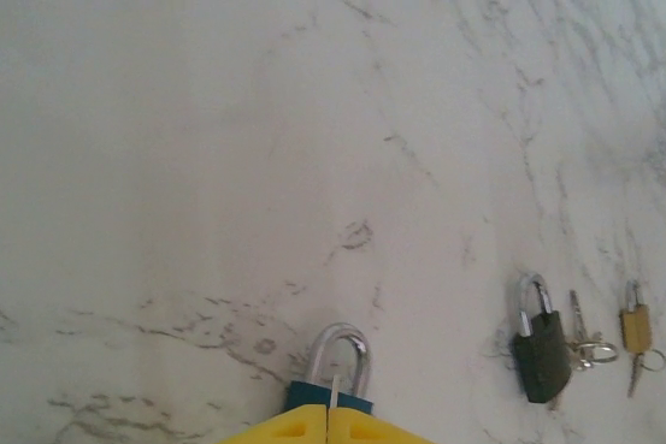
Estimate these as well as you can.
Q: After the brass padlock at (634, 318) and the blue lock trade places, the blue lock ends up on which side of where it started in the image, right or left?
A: right
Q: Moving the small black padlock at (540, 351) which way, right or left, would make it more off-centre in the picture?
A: right
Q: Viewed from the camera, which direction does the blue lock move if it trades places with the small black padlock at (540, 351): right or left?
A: right
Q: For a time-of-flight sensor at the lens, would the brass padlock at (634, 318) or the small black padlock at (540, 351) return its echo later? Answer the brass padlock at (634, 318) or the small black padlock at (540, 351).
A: the brass padlock
